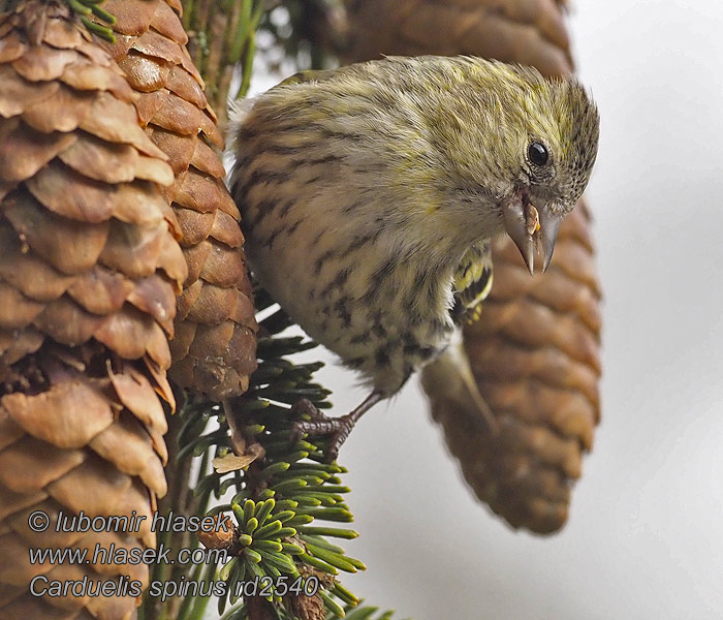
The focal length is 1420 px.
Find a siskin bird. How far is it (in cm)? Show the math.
Position in the image: (403, 198)
Endpoints: (273, 295), (573, 81)
Apparent size = sqrt((573 - 273)**2 + (295 - 81)**2) = 369 px
Real size ~ 7.0 cm
Distance = focal length * real size / apparent size = 1420 * 7.0 / 369 = 26.9 cm
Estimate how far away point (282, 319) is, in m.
0.27
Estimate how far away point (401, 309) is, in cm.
27.1
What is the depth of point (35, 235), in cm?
19.0
